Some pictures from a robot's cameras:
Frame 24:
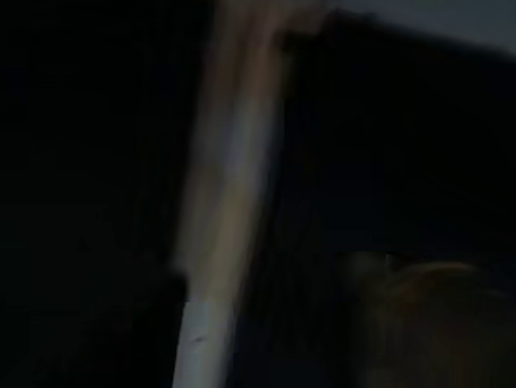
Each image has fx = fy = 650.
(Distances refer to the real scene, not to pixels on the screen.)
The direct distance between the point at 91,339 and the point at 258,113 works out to 51 centimeters.
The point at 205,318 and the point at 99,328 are 51 centimeters apart.
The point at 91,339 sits 9 centimeters from the camera.
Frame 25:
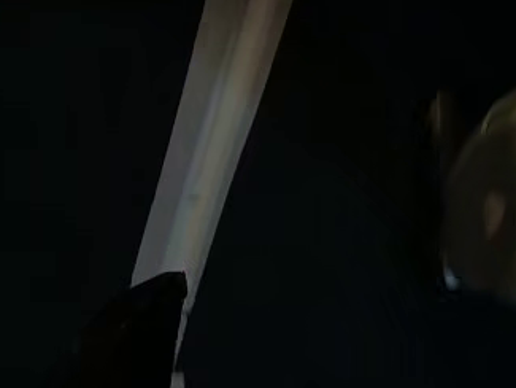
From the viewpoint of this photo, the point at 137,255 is 56 centimeters away.
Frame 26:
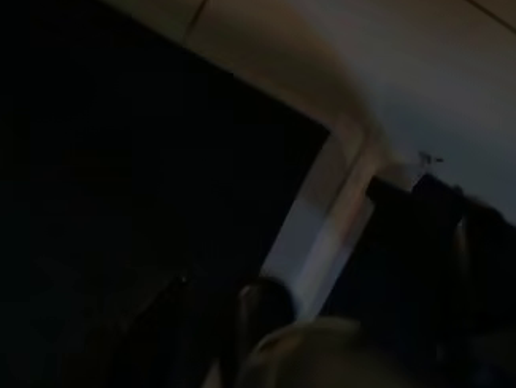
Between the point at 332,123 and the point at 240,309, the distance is 18 centimeters.
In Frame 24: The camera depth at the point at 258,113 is 59 centimeters.
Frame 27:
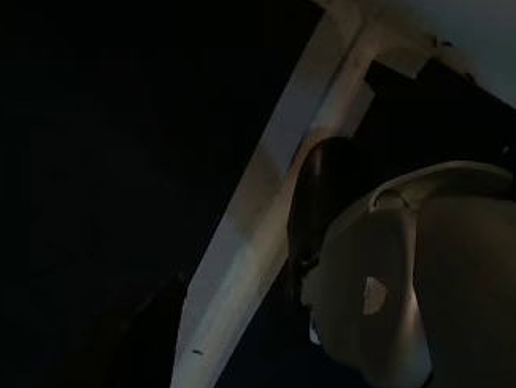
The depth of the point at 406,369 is 20 centimeters.
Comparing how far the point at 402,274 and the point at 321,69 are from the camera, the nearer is the point at 402,274.
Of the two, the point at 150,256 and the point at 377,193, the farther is the point at 150,256.
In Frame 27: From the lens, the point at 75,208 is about 51 centimeters away.
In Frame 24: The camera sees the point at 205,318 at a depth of 59 centimeters.
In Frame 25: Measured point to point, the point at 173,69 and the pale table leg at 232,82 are 5 centimeters apart.
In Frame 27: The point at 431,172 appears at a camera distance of 25 centimeters.
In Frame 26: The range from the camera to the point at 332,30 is 57 centimeters.
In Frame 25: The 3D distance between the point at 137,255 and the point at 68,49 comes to 17 centimeters.
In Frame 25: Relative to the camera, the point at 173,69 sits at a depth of 52 centimeters.
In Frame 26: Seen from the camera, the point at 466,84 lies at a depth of 58 centimeters.
